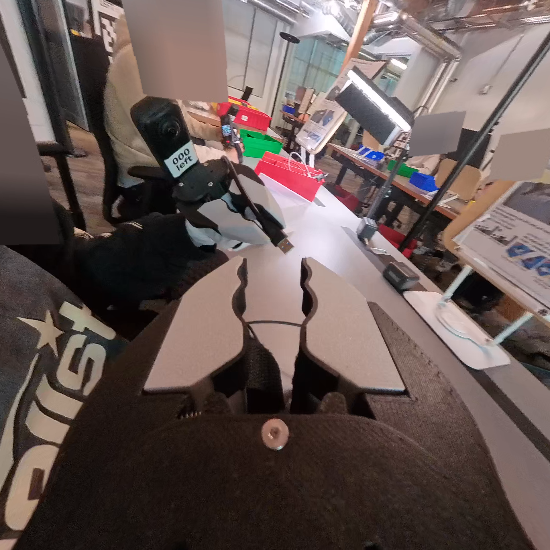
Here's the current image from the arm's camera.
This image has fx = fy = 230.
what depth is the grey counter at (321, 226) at Around 82.7 centimetres.
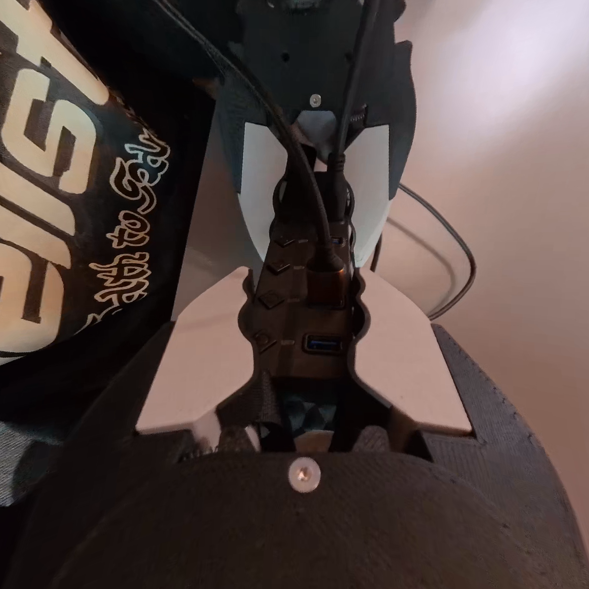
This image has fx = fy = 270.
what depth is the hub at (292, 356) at Around 10.5 centimetres.
